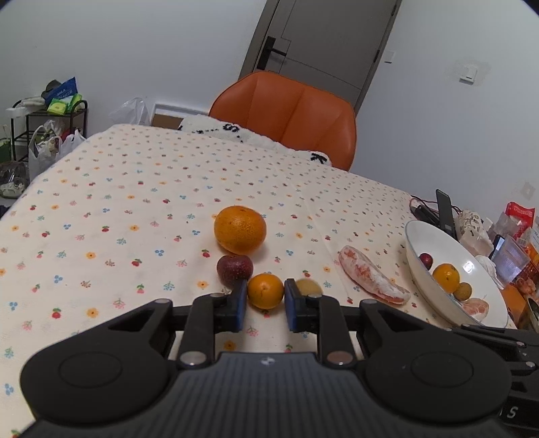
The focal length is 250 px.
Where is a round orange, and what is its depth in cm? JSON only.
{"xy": [238, 227], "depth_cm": 19.2}
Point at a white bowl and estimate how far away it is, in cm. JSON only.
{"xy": [423, 238], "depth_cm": 32.1}
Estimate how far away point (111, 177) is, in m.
0.24
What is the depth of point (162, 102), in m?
1.40
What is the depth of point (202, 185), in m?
0.29
